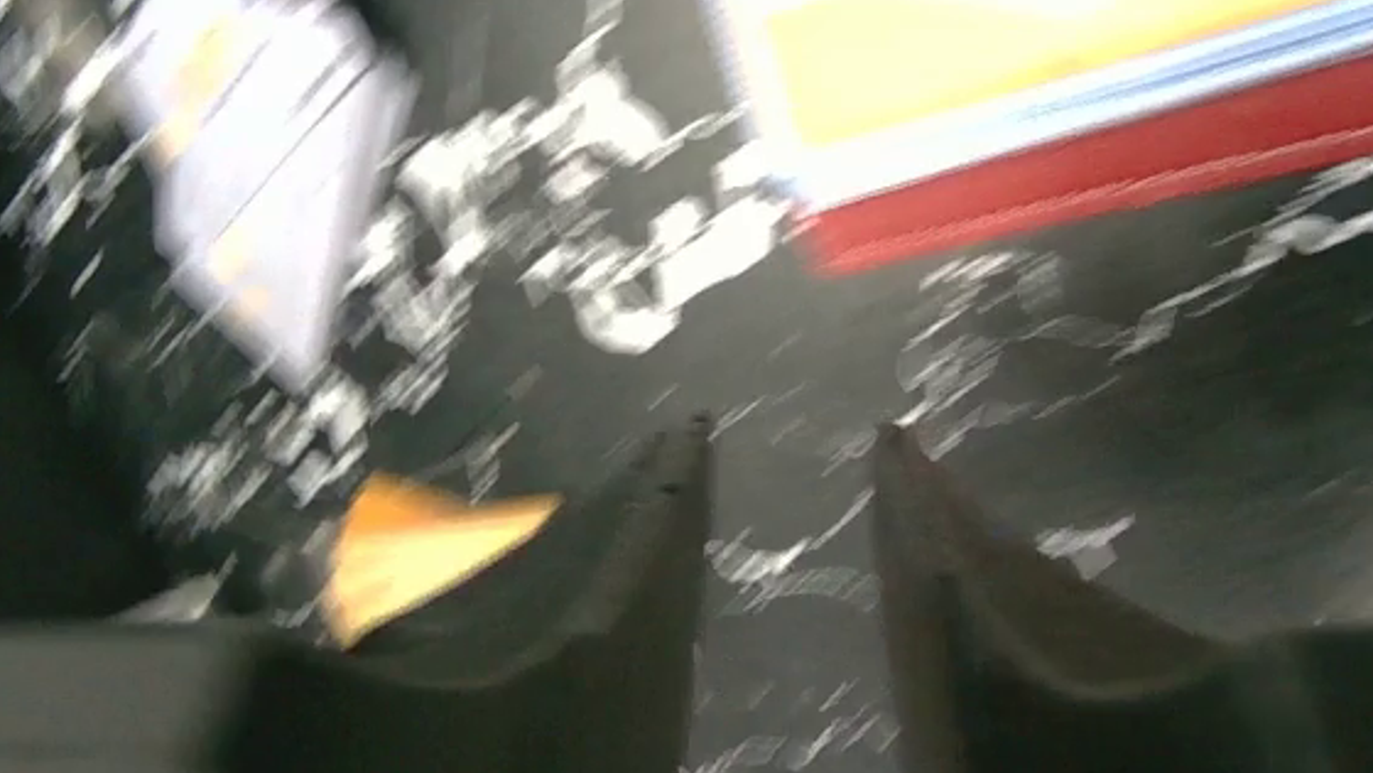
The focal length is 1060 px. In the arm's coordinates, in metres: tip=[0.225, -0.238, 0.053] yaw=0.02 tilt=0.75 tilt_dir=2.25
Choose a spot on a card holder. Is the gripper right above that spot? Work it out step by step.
Card holder: pixel (1315, 60)
Where the gripper would land: (908, 352)
Error right in the image ≈ 0.058 m
Error up in the image ≈ 0.053 m
Image right, in the arm's axes = (cos(yaw), sin(yaw)) = (cos(0.02), sin(0.02)) = (1.000, 0.020)
Image up, in the arm's axes = (-sin(yaw), cos(yaw)) = (-0.020, 1.000)
Move = error right × image right + error up × image up = 0.058 × (1.000, 0.020) + 0.053 × (-0.020, 1.000) = (0.057, 0.054) m
Target = tip + move = (0.225, -0.238) + (0.057, 0.054) = (0.282, -0.184) m
Distance to move = √(0.057² + 0.054²) = 0.079 m
Lined up (within 0.02 m)? 0.079 ≥ 0.02, so no
